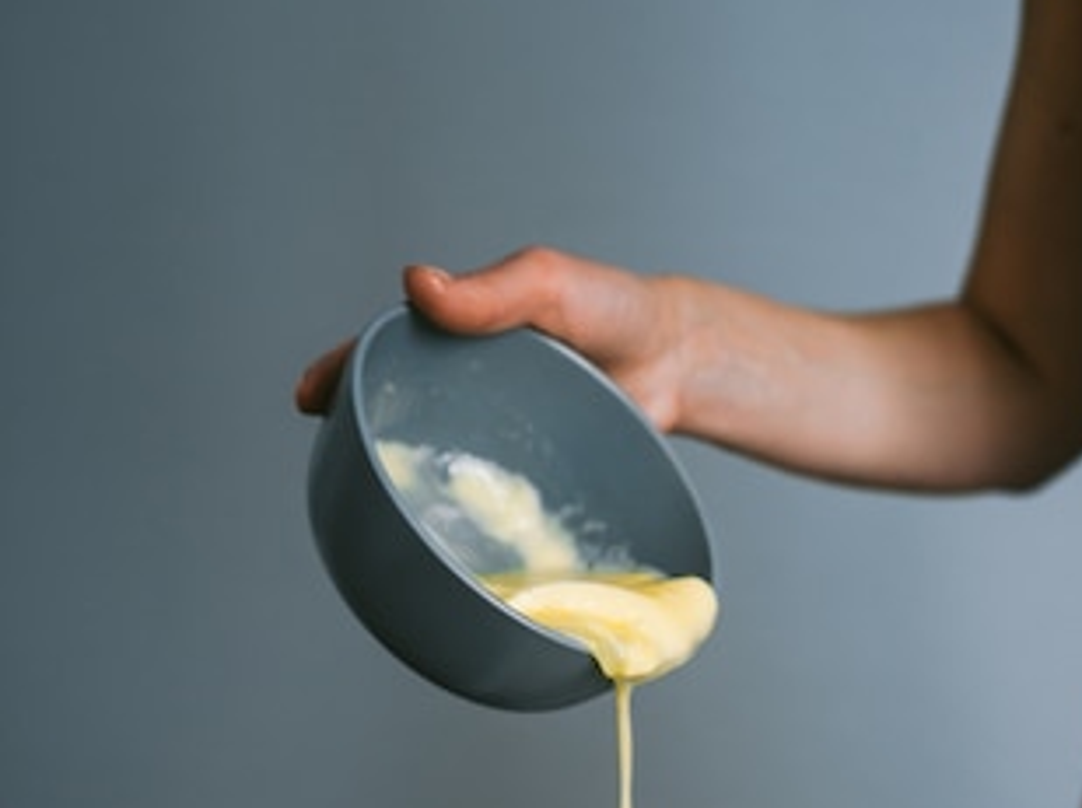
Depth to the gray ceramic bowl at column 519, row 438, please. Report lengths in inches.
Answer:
53.9
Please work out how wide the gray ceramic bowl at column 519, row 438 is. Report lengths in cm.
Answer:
14.2
